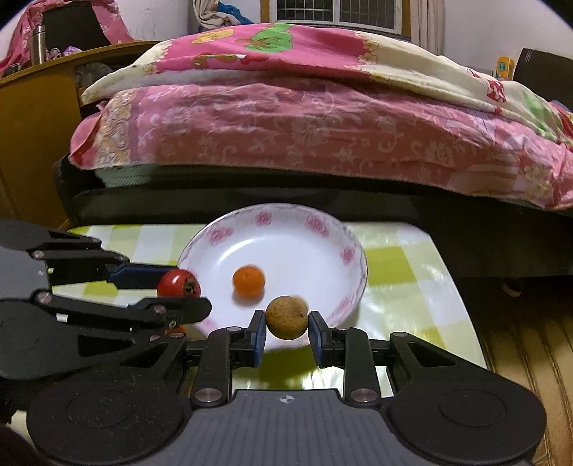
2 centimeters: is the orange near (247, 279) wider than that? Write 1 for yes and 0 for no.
1

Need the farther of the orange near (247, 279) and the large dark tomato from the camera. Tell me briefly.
The farther one is the orange.

